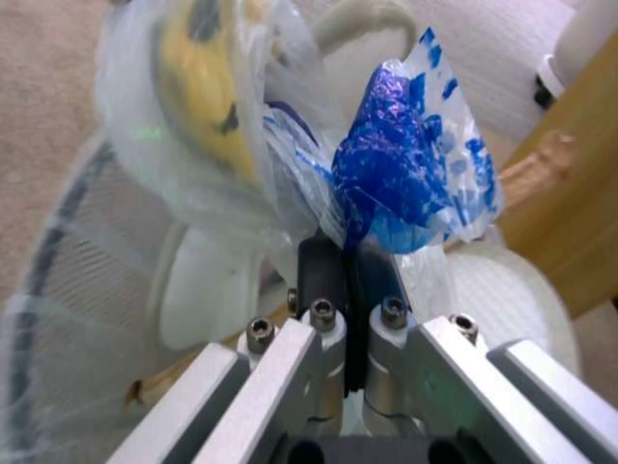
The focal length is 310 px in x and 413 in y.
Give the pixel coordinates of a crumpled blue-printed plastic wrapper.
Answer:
(412, 174)

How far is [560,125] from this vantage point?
41.2 cm
